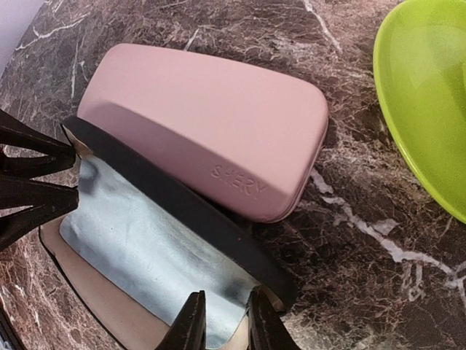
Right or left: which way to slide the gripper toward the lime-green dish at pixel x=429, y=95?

The answer is right.

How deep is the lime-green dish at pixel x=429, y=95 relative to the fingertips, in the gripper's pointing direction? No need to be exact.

Around 5 cm to go.

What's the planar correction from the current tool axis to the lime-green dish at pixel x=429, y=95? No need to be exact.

Shift 12 cm right and 8 cm up.

